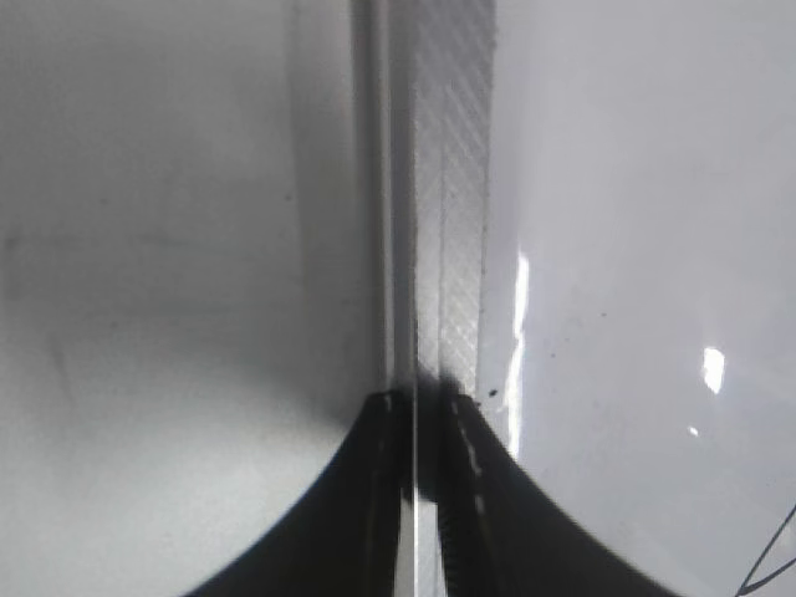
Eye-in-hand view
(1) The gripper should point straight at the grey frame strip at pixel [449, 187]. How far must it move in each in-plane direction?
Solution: Right by 0.2 inches / up by 2.1 inches.
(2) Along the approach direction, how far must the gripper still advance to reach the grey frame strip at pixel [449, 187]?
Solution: 0.2 inches.
